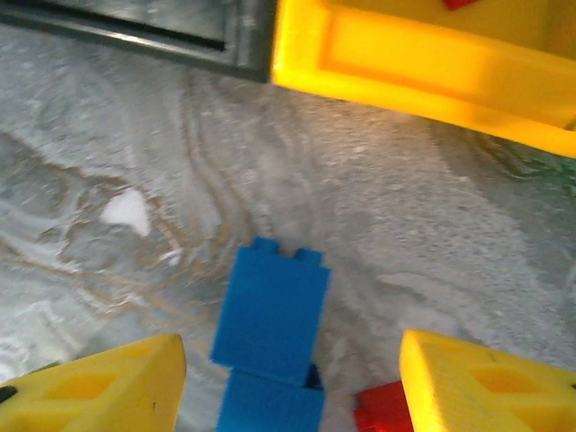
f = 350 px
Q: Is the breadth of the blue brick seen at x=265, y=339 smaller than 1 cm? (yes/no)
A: no
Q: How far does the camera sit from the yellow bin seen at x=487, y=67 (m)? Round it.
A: 0.11
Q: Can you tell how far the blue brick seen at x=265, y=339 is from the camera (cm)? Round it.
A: 11
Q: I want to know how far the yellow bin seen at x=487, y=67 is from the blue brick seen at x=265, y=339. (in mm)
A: 113
